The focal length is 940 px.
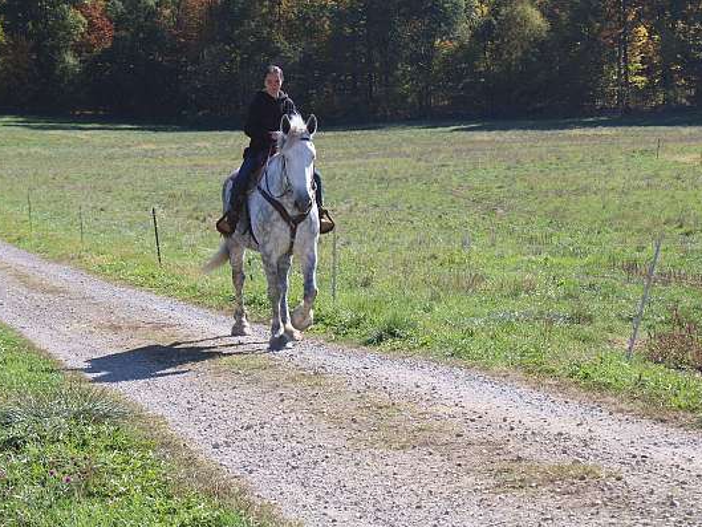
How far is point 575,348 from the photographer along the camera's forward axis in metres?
12.5

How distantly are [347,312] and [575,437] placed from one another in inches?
265

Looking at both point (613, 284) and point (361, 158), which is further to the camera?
point (361, 158)

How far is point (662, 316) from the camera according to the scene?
15.7 metres

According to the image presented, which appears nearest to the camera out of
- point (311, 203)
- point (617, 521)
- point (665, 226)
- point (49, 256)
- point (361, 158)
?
point (617, 521)

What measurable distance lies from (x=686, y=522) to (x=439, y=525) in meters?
1.66

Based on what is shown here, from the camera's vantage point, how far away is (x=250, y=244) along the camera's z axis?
14.2 m

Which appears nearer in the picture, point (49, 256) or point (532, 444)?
point (532, 444)

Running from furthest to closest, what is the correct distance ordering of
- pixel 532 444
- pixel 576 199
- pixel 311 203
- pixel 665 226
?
pixel 576 199 > pixel 665 226 > pixel 311 203 > pixel 532 444

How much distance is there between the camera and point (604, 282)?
19541 millimetres

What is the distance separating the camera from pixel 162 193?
4812 cm

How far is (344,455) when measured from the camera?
27.0 ft

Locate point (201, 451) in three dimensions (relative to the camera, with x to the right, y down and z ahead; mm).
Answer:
(-1361, 1710, 8540)

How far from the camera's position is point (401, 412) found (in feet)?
30.9

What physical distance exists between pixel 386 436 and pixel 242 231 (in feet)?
20.4

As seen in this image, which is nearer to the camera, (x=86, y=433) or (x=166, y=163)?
(x=86, y=433)

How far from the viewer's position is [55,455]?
8.23 m

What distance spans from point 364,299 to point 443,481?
8.90 metres

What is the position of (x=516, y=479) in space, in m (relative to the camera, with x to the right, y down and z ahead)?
(1.29, 1.69, 7.37)

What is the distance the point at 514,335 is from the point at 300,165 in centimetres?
391

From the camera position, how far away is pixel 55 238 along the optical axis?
2819 centimetres

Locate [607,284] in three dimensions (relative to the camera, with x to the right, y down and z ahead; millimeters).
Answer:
(5188, 430, 19149)

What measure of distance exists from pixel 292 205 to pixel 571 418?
5187 millimetres
